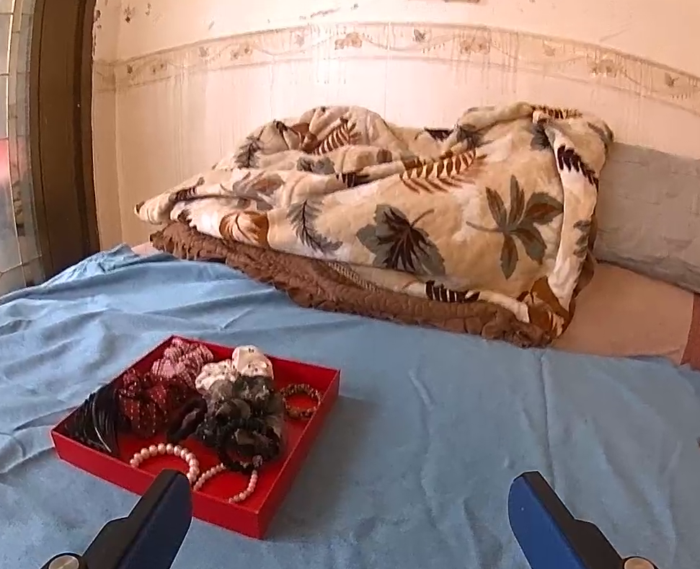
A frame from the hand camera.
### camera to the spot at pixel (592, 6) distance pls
Roughly 76.4 cm.

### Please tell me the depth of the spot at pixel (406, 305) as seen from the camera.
It's about 72.3 cm away.

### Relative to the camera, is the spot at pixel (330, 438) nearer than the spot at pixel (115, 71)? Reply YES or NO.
YES.

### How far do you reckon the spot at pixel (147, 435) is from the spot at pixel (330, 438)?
19.3 cm or so.

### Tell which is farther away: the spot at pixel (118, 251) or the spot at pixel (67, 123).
Probably the spot at pixel (67, 123).

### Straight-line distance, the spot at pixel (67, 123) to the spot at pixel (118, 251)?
56.3 cm or so.

